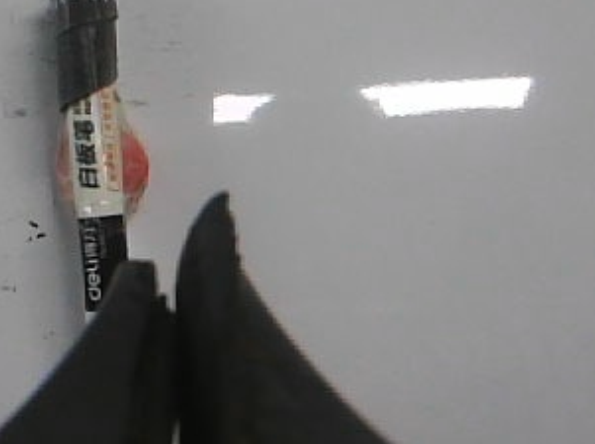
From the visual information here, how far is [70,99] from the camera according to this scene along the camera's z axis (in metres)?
0.287

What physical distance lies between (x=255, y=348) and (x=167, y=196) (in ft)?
0.753

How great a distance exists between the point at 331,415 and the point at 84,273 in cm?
22.1

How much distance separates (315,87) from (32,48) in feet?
0.312

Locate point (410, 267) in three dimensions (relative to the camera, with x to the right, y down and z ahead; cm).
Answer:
(3.7, 1.5, 33.2)

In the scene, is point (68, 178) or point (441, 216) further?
point (441, 216)

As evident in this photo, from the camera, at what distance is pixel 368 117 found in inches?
12.85

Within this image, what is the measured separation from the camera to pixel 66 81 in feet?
0.942

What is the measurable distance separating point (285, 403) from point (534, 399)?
0.271 metres

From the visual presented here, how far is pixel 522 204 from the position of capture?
1.100ft

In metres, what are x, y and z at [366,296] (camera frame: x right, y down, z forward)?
(0.022, 0.024, 0.330)

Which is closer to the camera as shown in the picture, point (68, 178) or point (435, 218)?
point (68, 178)

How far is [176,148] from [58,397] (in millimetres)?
239

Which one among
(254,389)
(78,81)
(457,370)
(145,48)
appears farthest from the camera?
(457,370)

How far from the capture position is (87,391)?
8.4 cm

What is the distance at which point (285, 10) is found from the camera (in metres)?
0.320

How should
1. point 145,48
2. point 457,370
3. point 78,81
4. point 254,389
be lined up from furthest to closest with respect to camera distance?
point 457,370
point 145,48
point 78,81
point 254,389

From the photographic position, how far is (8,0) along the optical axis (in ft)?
1.007

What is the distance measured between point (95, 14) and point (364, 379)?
148 mm

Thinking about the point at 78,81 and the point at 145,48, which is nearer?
the point at 78,81

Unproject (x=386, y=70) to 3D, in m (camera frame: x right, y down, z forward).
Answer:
(0.030, -0.051, 0.326)

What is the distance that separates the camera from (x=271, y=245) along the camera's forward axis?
325 millimetres

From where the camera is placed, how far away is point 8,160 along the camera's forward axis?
310mm
